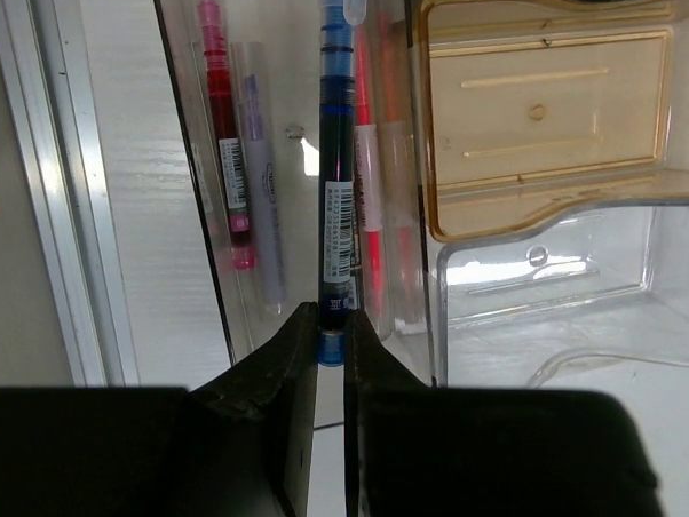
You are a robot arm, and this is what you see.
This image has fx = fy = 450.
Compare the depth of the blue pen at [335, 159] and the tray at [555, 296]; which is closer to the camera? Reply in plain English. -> The closer one is the blue pen.
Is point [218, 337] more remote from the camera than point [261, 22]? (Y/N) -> Y
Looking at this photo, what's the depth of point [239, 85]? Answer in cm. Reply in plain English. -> It's roughly 19.2 cm from the lens.
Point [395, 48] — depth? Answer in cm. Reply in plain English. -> It's 19.6 cm away.
